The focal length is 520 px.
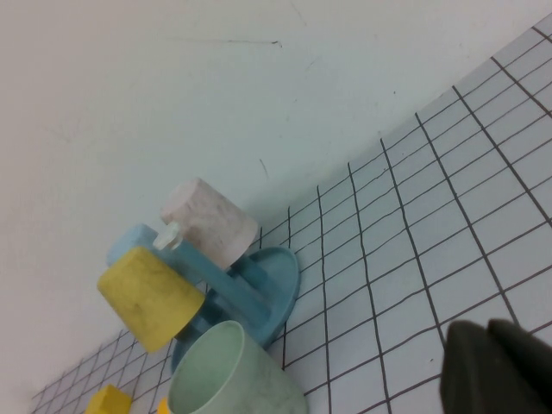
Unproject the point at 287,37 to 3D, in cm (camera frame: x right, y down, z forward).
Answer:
(1.9, -18.7, 55.3)

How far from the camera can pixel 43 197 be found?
675 millimetres

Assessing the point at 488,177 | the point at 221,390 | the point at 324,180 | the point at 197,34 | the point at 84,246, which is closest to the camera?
the point at 221,390

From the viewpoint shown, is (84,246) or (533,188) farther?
(84,246)

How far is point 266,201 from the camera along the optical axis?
661 mm

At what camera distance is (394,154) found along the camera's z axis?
55.7cm

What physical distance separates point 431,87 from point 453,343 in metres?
0.516

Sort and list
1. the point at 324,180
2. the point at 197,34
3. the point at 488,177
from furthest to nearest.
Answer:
the point at 324,180, the point at 197,34, the point at 488,177

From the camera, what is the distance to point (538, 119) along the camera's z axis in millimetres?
435

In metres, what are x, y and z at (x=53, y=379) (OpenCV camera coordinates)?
(-0.356, 0.274, 0.865)

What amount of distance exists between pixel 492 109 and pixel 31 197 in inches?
21.71

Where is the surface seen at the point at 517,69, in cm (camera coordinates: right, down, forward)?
(23.9, -13.9, 50.6)

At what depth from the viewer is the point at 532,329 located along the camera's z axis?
30.8cm

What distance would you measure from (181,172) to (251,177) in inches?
3.42

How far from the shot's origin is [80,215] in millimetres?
690

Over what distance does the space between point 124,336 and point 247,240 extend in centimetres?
33.1

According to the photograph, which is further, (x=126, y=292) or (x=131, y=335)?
(x=131, y=335)

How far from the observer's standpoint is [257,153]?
628 millimetres

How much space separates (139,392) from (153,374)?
24 millimetres

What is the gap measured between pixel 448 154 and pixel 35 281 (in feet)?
1.935

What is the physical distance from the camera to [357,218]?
52.1cm

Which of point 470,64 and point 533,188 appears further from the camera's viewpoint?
point 470,64

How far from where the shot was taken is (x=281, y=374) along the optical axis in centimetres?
39.9
